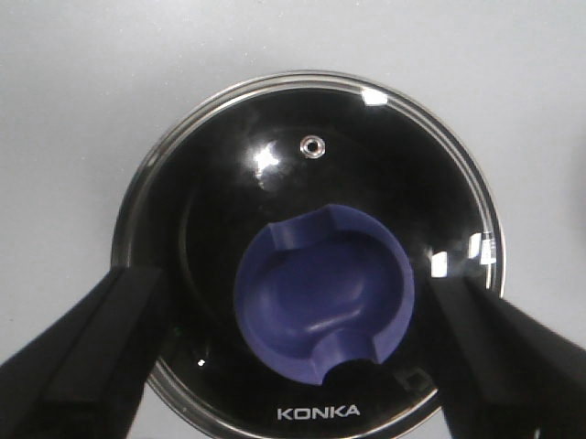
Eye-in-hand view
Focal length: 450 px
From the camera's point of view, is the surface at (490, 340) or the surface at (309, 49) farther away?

The surface at (309, 49)

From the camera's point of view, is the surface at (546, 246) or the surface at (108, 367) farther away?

The surface at (546, 246)

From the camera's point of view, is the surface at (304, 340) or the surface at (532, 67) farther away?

The surface at (532, 67)

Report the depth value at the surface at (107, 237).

~28.0 cm

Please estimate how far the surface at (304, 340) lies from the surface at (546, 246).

~21.7 cm

